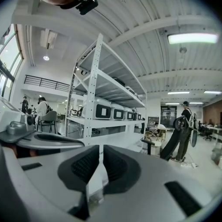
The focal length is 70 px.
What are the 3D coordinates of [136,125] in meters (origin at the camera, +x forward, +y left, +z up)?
(5.345, -2.184, -1.209)

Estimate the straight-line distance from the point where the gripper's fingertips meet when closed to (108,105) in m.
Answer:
0.71

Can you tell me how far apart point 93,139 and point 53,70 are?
251.84 inches

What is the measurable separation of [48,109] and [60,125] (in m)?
2.21

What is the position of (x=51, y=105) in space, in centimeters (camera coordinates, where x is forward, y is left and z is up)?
(440.4, 519.0, 46.6)

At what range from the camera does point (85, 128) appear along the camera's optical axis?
1.315 ft

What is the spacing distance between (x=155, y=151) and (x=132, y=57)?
9.865ft

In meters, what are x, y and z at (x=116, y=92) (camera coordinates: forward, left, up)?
(0.973, -0.085, 0.278)

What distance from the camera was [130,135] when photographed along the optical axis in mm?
1730

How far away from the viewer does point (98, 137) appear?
3.922ft

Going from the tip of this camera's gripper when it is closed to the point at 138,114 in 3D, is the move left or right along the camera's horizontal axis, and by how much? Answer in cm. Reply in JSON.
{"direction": "right", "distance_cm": 79.7}

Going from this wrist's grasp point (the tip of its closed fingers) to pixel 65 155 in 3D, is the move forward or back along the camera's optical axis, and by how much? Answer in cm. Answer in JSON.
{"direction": "back", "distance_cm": 5.3}

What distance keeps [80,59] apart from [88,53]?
160 millimetres

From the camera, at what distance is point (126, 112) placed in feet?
3.87

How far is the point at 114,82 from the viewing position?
63.8 centimetres

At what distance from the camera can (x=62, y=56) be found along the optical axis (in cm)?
306.4

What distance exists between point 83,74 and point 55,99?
562.2 cm

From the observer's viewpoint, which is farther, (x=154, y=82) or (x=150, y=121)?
(x=150, y=121)

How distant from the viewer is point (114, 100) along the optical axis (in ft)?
4.90

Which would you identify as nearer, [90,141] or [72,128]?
[90,141]

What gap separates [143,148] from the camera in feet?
6.57

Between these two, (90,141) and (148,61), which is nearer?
(90,141)

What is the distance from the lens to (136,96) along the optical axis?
148.7 centimetres

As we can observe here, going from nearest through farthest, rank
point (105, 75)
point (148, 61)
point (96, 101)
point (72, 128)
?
point (105, 75), point (96, 101), point (148, 61), point (72, 128)

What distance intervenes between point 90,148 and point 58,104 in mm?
6432

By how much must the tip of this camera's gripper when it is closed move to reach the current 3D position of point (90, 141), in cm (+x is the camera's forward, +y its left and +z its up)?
(82.3, 28.4, -42.4)

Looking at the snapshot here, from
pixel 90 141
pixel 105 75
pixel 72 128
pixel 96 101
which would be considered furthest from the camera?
pixel 72 128
